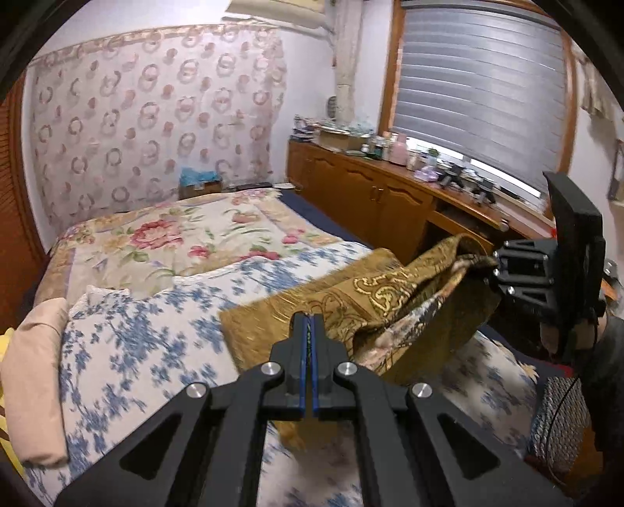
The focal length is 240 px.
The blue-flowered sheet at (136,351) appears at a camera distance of 0.223 m.
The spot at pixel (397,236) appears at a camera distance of 1.458 m.
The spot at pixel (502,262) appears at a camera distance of 0.197 m.
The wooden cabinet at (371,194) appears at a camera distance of 1.546 m.
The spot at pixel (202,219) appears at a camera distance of 1.099 m.
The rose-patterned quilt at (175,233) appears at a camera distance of 0.965 m.
